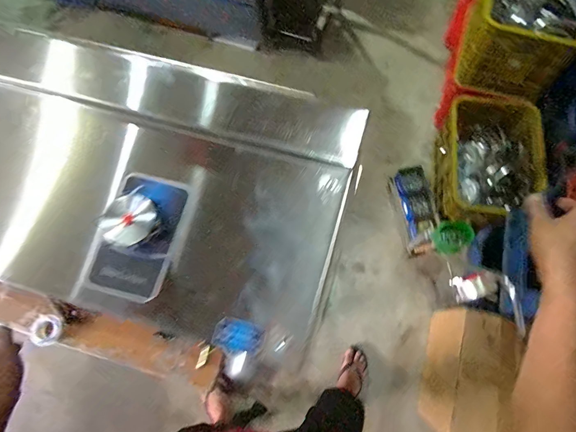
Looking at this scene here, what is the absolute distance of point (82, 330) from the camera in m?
0.78

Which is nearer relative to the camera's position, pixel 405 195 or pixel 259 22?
pixel 405 195

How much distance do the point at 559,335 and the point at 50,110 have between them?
1.27 metres

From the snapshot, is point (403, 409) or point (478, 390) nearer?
point (478, 390)

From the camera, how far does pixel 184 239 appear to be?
13.21 inches

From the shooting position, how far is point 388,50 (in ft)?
6.21

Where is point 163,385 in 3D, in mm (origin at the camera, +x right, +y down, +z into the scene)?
(-593, 831, 1683)

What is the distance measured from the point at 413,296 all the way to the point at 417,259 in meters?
0.17

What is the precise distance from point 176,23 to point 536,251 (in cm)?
207.7

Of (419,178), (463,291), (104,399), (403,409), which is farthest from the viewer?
(104,399)

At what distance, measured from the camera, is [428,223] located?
1.41 metres

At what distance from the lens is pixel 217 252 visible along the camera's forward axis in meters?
0.33

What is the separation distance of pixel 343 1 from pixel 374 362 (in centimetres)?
194.6

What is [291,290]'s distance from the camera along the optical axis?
0.31 meters

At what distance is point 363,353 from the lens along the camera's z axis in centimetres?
134.9

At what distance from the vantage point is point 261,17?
191.3 centimetres

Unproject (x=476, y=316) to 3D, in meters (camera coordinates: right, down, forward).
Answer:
(0.650, 0.346, 1.056)

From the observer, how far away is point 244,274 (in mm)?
325

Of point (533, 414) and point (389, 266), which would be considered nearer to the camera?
point (533, 414)

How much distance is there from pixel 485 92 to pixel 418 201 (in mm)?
563

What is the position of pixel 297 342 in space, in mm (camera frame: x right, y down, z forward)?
(47, 535, 1381)

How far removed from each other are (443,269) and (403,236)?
255 millimetres

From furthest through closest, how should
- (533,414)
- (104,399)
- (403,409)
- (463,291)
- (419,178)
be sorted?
(104,399), (419,178), (403,409), (463,291), (533,414)
